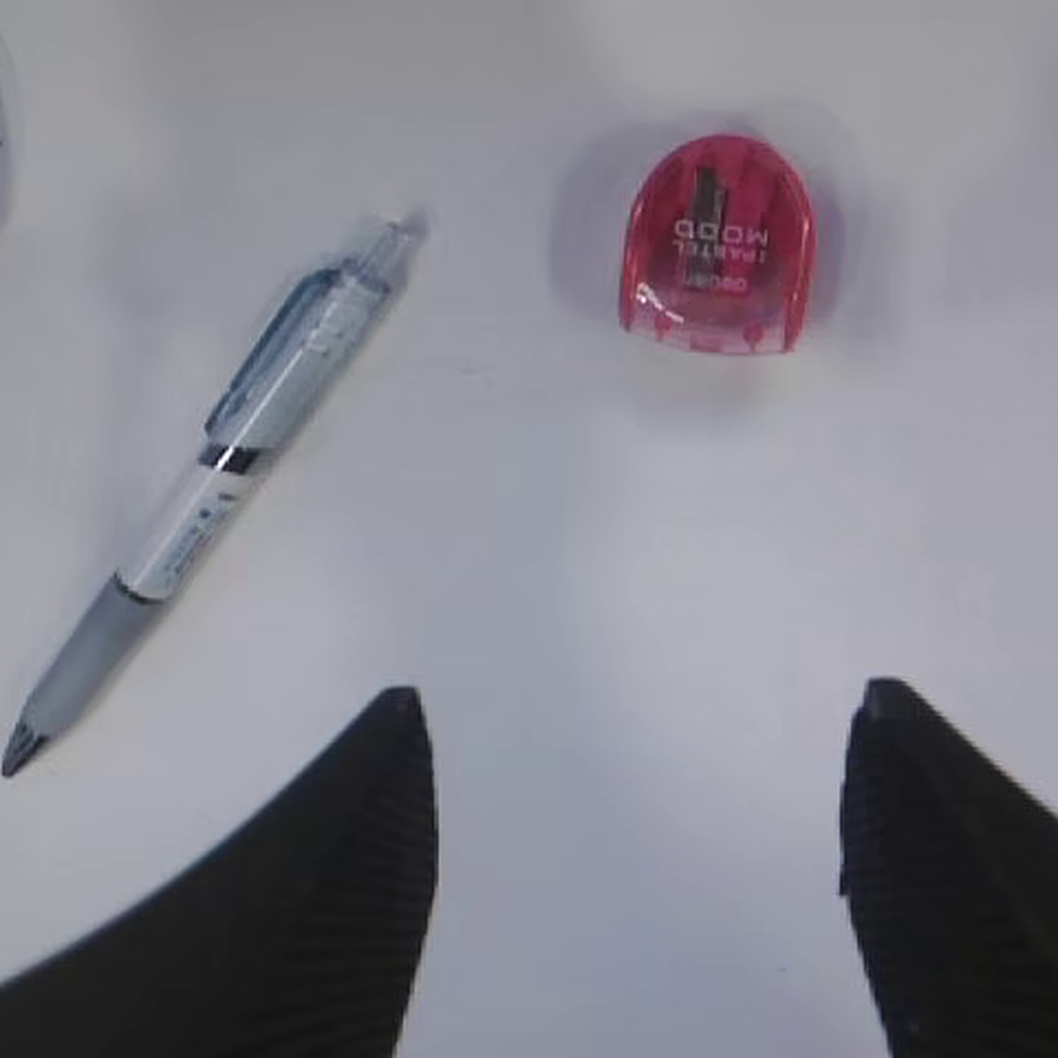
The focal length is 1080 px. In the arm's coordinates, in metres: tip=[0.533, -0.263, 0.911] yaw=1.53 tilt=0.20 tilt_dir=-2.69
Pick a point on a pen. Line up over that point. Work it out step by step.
Pen: pixel (320, 325)
Going straight down, the gripper lands at: (669, 474)
Offset right in the image: about -0.071 m
Offset up in the image: about 0.032 m
Image right, in the arm's axes = (cos(yaw), sin(yaw)) = (cos(1.53), sin(1.53)) = (0.041, 0.999)
Image up, in the arm's axes = (-sin(yaw), cos(yaw)) = (-0.999, 0.041)
Move = offset right * image right + offset up * image up = -0.071 * (0.041, 0.999) + 0.032 * (-0.999, 0.041) = (-0.035, -0.070) m
Goal = tip + move = (0.533, -0.263) + (-0.035, -0.070) = (0.498, -0.333) m
Length of the move = sqrt((-0.035)^2 + (-0.070)^2) = 0.078 m
Lined up before the move (within 0.02 m)? 0.078 >= 0.02, so no
